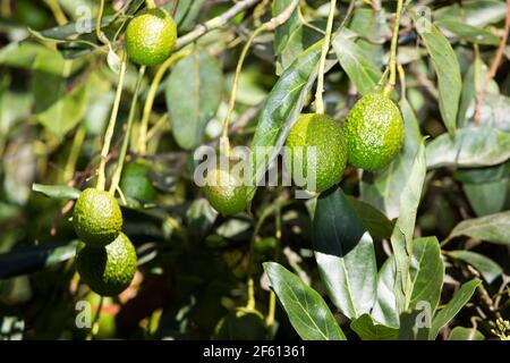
- the avocado stem at (111, 127) z-depth (m): 1.29
- depth to the green avocado at (374, 132) (m): 1.26
- depth to the green leaf at (407, 225) (m): 1.26
- the spot at (300, 158) camera range (m): 1.21
- distant one of the spot at (353, 121), the spot at (197, 51): spot at (197, 51)
- camera range to the spot at (161, 263) (m): 1.68
- point-to-point distance the avocado stem at (111, 127)–the green avocado at (374, 132) (m): 0.28
